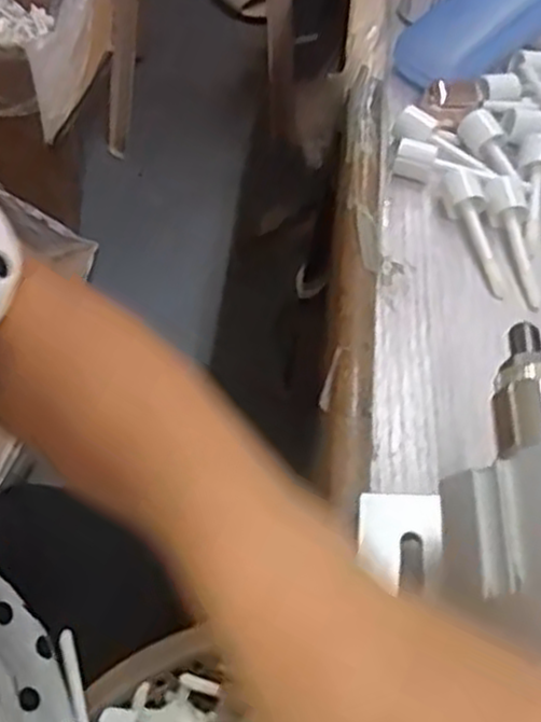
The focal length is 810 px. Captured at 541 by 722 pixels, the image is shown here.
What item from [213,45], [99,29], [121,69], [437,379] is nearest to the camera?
[437,379]

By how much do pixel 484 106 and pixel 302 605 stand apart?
36.5cm

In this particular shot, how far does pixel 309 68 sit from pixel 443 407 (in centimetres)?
164.8

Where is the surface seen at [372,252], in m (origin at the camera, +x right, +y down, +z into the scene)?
(0.052, -0.056, 0.422)

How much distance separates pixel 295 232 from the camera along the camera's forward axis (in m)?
1.406

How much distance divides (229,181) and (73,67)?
59.9cm

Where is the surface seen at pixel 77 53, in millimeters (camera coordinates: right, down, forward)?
(-249, -396, 1018)

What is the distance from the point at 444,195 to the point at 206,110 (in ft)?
4.416

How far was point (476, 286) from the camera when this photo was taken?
42.1 centimetres

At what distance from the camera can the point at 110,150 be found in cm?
149.5

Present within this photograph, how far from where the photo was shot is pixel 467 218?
17.21 inches

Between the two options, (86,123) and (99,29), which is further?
(86,123)

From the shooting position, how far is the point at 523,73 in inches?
19.53

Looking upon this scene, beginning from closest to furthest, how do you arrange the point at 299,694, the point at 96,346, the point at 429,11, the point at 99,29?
the point at 299,694 → the point at 96,346 → the point at 429,11 → the point at 99,29

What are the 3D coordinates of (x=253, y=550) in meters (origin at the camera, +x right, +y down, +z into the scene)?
(-0.005, 0.049, 0.212)

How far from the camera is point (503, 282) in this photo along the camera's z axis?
16.34 inches

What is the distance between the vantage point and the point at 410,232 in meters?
0.440

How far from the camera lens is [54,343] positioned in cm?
28.8

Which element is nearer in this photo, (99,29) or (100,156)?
(99,29)

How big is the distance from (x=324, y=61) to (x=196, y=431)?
177.4 centimetres

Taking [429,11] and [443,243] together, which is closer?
[443,243]

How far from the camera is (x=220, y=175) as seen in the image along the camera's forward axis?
63.25 inches

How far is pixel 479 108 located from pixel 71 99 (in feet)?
2.350
